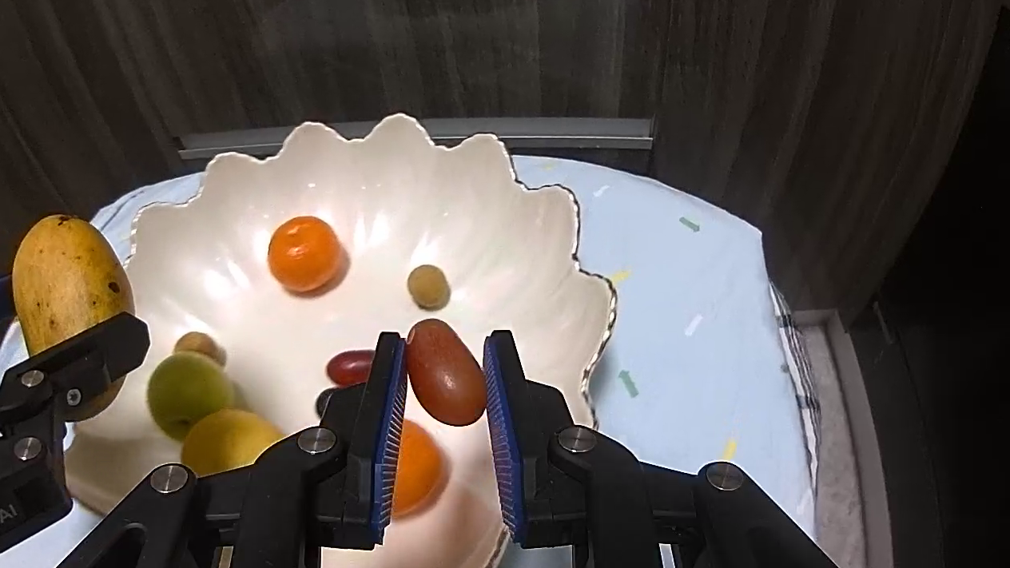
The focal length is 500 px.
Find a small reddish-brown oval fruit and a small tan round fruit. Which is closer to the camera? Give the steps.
Small reddish-brown oval fruit: at (447, 379), depth: about 10.9 cm
Small tan round fruit: at (429, 288), depth: about 26.2 cm
Compare the depths: 10.9 < 26.2
Closer: small reddish-brown oval fruit
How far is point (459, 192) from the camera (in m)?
0.28
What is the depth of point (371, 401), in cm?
9.0
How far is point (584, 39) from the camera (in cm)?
41.2
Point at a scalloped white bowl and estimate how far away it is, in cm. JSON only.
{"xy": [407, 202], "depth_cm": 29.5}
